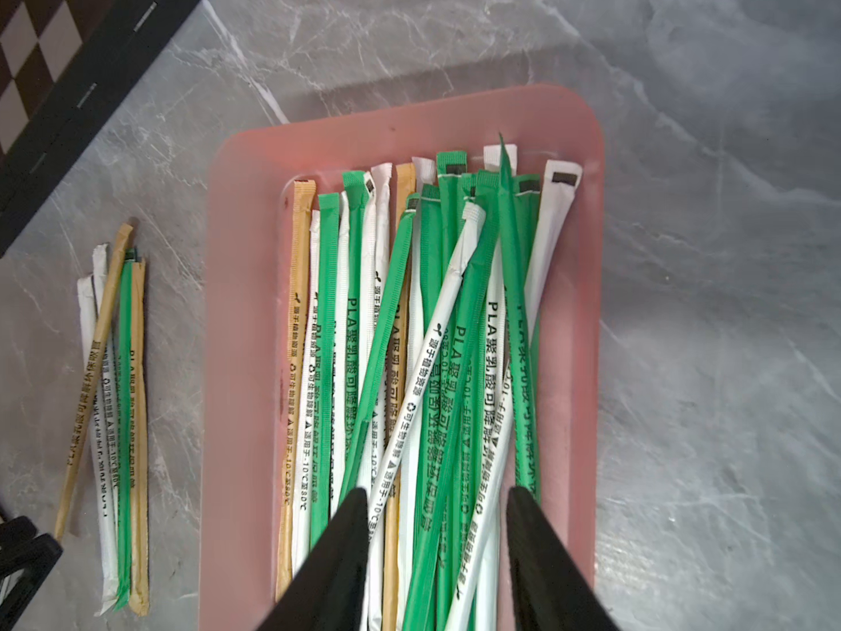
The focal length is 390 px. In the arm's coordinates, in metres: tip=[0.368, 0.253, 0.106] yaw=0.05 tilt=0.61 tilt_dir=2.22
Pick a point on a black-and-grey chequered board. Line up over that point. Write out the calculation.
Black-and-grey chequered board: pixel (32, 5)
Going straight down, the gripper lands at: (506, 422)
Offset right in the image ≈ -0.326 m
Offset up in the image ≈ 0.238 m
Image right, in the arm's axes = (cos(yaw), sin(yaw)) = (cos(0.05), sin(0.05)) = (0.999, 0.050)
Image up, in the arm's axes = (-sin(yaw), cos(yaw)) = (-0.050, 0.999)
Move = offset right × image right + offset up × image up = -0.326 × (0.999, 0.050) + 0.238 × (-0.050, 0.999) = (-0.338, 0.221) m
Goal = tip + move = (0.368, 0.253) + (-0.338, 0.221) = (0.030, 0.474) m
Distance to move = √((-0.338)² + 0.221²) = 0.404 m
Lined up to begin with (within 0.02 m)? 0.404 ≥ 0.02, so no
